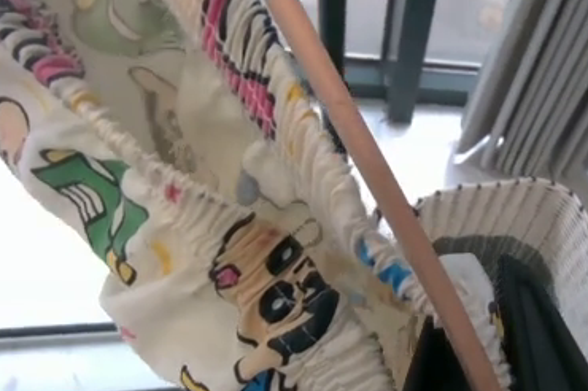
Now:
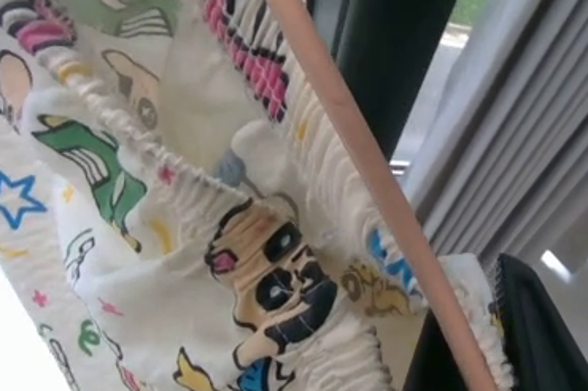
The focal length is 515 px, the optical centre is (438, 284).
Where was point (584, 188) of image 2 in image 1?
out of view
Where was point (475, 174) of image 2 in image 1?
[546, 54]
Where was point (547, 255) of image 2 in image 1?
out of view
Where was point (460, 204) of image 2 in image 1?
[533, 88]
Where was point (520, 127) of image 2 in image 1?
[586, 0]
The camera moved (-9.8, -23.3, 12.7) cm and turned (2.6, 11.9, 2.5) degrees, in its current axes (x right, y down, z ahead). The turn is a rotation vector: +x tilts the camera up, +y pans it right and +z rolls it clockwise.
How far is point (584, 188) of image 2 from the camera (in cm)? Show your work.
Same point in image 1: out of view, so can't triangulate
Depth by eye: about 117.1 cm
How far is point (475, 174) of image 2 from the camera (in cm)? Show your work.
Same point in image 1: (546, 54)
Lens distortion: small
Corrected for the turn = (546, 54) rotated by (-2.6, -11.9, -2.5) degrees = (427, 84)
Disparity in y = 84 - 174 = -90 px
Pixels from centre = 84 - 284 = -200 px
Depth = (focal length * move down - pixels from centre * move ahead) / disparity = (515 * (-23.3) - (-200) * 12.7) / (-90) = (-11999.5 - (-2540)) / (-90) = -9459.5 / (-90) = 105.1 cm
